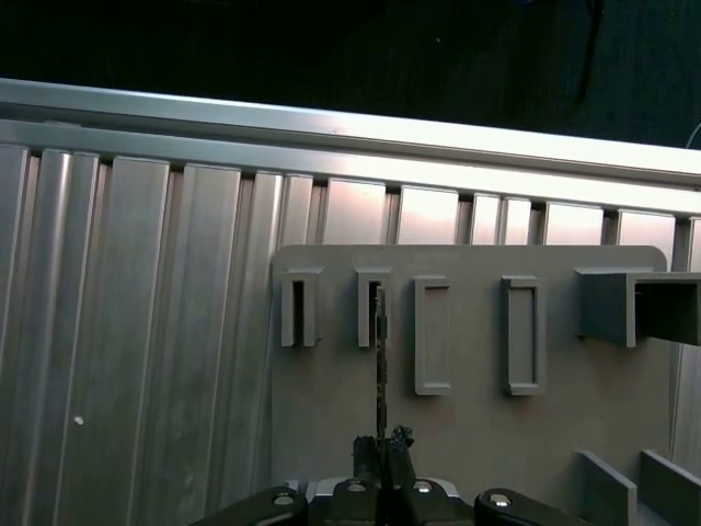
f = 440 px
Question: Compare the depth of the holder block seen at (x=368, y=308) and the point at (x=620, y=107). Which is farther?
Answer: the point at (x=620, y=107)

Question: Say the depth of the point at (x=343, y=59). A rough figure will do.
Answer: about 1.03 metres

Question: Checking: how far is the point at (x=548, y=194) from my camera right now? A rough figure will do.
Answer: about 0.23 metres

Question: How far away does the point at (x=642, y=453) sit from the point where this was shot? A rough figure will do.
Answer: about 0.22 metres

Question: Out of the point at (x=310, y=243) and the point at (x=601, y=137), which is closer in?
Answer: the point at (x=310, y=243)

